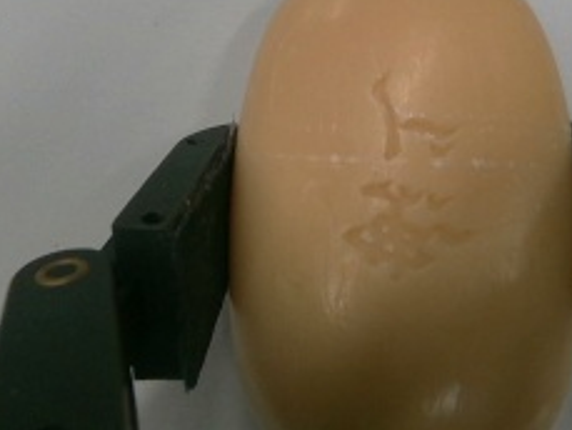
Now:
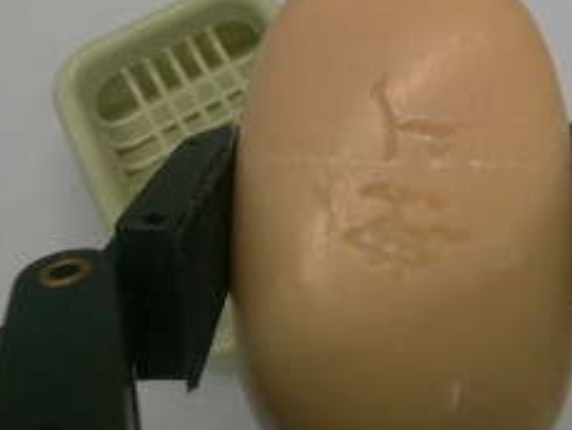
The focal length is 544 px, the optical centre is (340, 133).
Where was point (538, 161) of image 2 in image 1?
moved
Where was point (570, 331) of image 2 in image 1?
on the gripper
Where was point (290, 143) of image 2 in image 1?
moved
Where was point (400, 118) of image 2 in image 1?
moved
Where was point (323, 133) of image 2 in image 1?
moved
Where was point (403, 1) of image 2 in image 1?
moved
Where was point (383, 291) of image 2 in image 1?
moved
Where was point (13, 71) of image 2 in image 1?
out of view
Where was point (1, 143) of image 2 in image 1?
out of view
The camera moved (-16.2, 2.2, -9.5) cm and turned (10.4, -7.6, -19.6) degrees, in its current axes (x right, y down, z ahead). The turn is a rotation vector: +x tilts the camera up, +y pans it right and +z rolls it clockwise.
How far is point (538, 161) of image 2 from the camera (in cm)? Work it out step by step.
In image 1: it moved, so can't triangulate
Estimated depth ≈ 8.1 cm
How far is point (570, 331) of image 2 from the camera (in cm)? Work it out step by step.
In image 1: it moves with the camera, so can't triangulate
Estimated depth ≈ 8.1 cm
